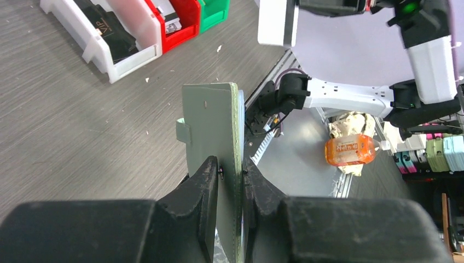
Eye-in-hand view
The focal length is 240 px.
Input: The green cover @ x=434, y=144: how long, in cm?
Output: 57.1 centimeters
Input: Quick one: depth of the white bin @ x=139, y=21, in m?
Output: 0.426 meters
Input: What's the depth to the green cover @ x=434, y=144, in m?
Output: 3.900 meters
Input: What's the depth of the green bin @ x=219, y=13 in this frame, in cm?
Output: 57.8 centimeters
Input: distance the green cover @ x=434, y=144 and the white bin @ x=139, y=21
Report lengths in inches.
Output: 196.0 inches
